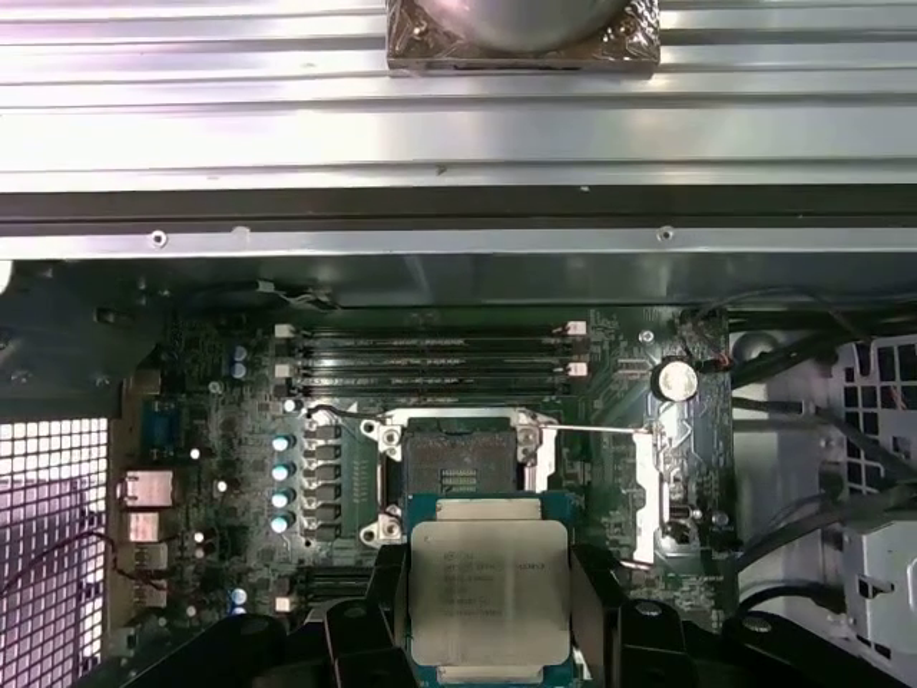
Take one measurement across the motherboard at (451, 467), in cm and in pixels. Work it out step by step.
Real size: about 30.5 cm
Opposite edges: (126, 469), (732, 466)
Apparent size = sqrt((732 - 126)^2 + (469 - 466)^2) = 606 px
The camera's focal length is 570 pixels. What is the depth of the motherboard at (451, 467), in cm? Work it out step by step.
Depth = focal length * real size / apparent size = 570 * 30.5 / 606 = 28.7 cm
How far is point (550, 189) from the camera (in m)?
0.154
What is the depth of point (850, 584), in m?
0.218
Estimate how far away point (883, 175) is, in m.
0.325
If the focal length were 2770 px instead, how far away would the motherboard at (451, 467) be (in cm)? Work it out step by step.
Depth = focal length * real size / apparent size = 2770 * 30.5 / 606 = 139.4 cm
